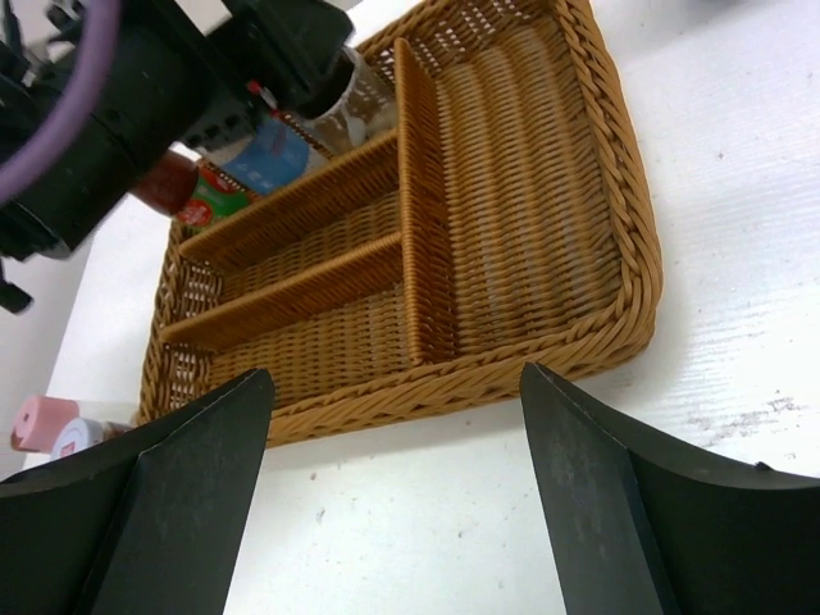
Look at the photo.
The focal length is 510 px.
fingers to the wicker tray seen at column 479, row 242 forward along the gripper's pointing direction ... 0.167 metres
required lateral move for the wicker tray seen at column 479, row 242 ... Right
